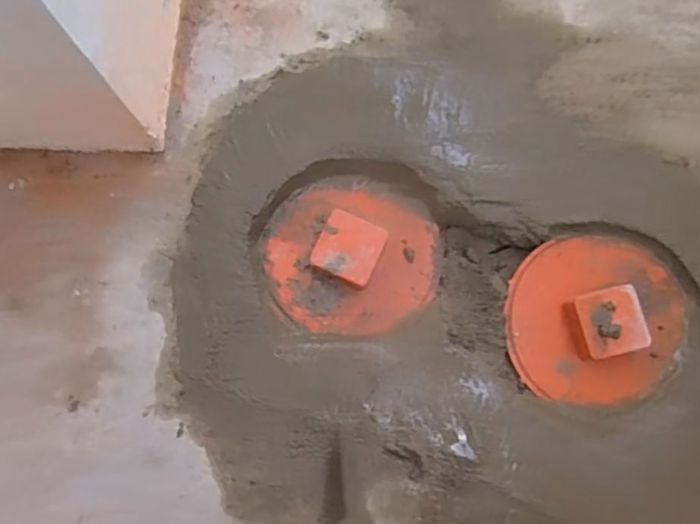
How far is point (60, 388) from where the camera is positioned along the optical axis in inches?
20.08

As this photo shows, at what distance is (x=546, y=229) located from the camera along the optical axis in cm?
55.1

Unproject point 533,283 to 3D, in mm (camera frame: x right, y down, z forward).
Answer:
(172, 20, 551)

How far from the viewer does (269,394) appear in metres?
0.51

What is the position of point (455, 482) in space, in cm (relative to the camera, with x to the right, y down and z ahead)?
(8.9, 18.7, 49.8)

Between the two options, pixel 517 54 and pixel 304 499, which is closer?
pixel 304 499

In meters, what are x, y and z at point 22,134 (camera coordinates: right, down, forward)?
(-0.317, -0.124, 0.571)

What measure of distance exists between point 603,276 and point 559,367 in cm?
9.6

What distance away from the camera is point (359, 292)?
55.0cm

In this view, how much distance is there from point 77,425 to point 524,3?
1.893ft

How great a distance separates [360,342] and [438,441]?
109 millimetres

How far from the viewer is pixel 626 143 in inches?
22.25

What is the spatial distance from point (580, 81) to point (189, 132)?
1.246 feet

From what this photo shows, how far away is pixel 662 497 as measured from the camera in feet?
1.66

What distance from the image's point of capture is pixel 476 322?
1.743 feet

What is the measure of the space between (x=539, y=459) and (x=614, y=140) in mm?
306

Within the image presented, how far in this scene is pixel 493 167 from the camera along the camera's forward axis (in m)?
0.55

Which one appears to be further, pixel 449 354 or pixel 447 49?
pixel 447 49

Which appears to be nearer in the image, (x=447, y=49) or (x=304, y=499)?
(x=304, y=499)

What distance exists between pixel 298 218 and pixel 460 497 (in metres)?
0.29

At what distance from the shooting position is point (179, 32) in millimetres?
570
